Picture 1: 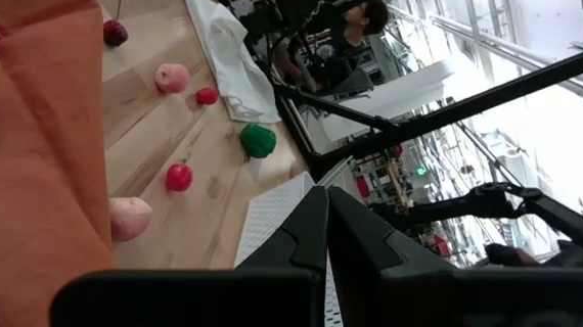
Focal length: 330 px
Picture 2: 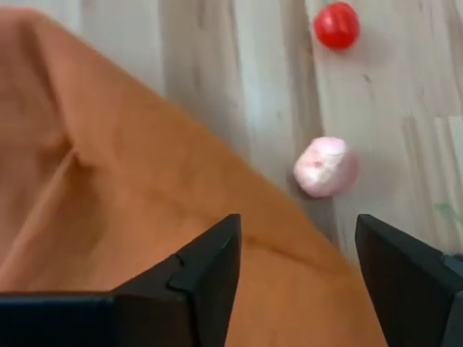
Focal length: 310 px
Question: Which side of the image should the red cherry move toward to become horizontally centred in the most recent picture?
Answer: left

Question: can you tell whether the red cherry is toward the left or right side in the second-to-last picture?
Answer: left

